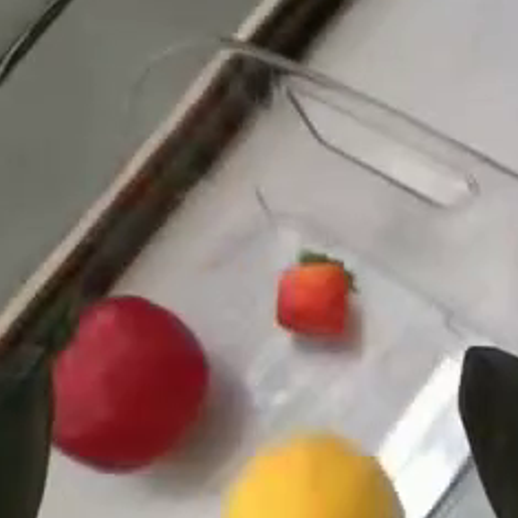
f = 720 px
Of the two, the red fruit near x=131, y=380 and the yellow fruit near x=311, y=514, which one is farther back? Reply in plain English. Measured from the camera, the farther of the red fruit near x=131, y=380 and the yellow fruit near x=311, y=514 is the red fruit.
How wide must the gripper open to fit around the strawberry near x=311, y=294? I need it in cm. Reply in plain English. The width of the strawberry near x=311, y=294 is 3 cm.
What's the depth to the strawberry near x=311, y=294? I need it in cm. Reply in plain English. The strawberry near x=311, y=294 lies at roughly 31 cm from the camera.
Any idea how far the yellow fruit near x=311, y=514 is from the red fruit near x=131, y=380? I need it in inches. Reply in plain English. The 3D distance between the yellow fruit near x=311, y=514 and the red fruit near x=131, y=380 comes to 3 in.
